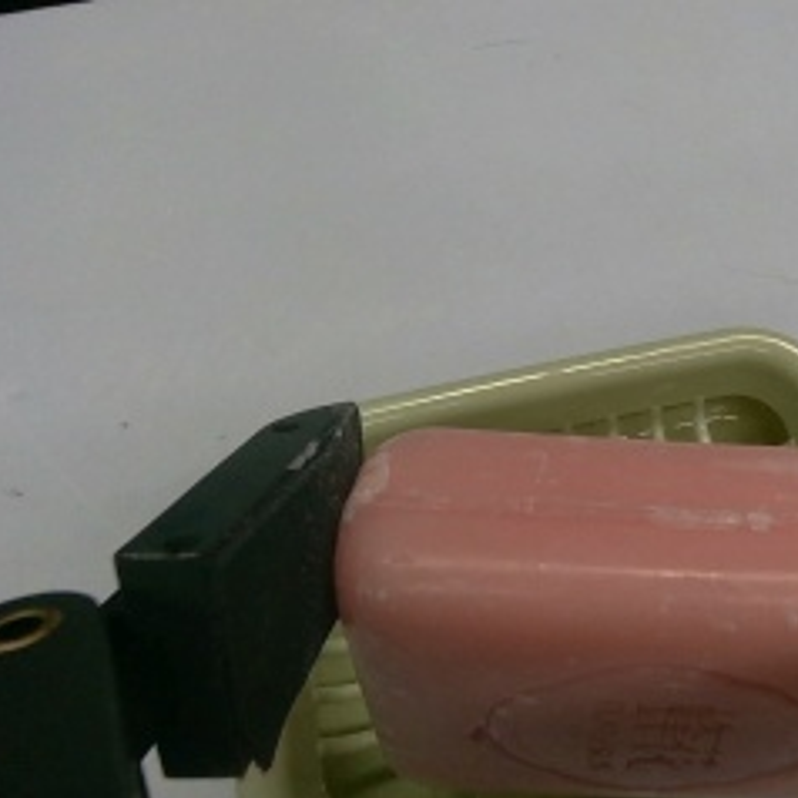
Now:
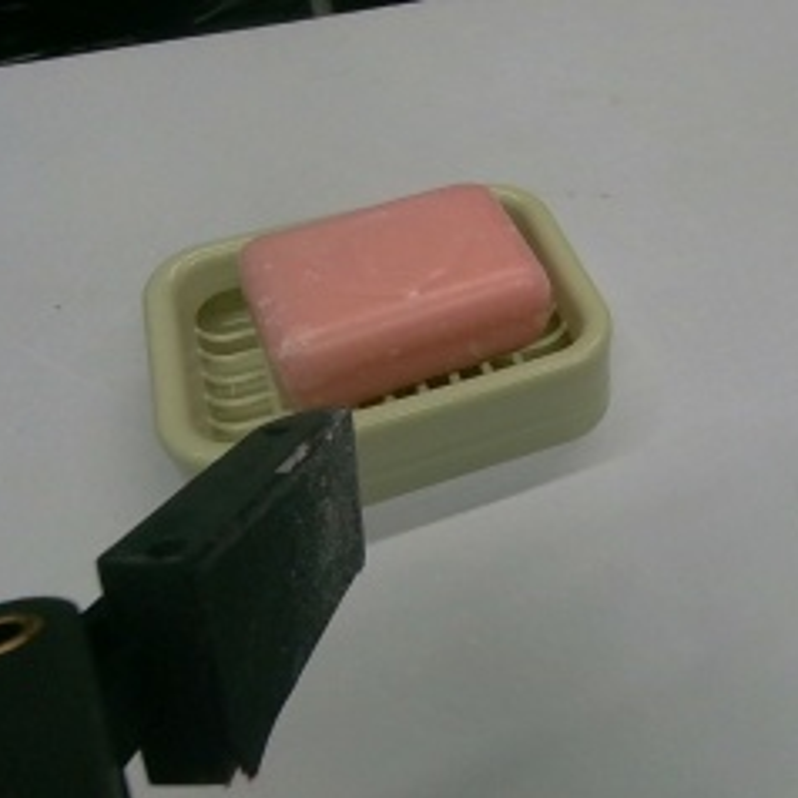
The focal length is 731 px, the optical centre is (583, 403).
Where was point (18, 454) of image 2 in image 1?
hidden
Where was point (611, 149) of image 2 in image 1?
out of view
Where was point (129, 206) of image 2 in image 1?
[225, 254]
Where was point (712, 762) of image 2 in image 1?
out of view
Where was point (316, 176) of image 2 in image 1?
[475, 222]
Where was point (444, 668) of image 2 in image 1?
out of view
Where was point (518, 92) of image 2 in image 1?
[758, 92]
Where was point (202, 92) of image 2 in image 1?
[327, 63]
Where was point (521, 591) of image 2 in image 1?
out of view
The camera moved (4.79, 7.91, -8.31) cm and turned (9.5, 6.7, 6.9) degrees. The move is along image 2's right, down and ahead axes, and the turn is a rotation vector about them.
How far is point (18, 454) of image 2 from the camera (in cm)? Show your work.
Same point in image 1: hidden, so can't triangulate
Estimated depth ~ 20.6 cm
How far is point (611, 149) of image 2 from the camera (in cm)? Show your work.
Same point in image 1: out of view, so can't triangulate
Estimated depth ~ 31.0 cm
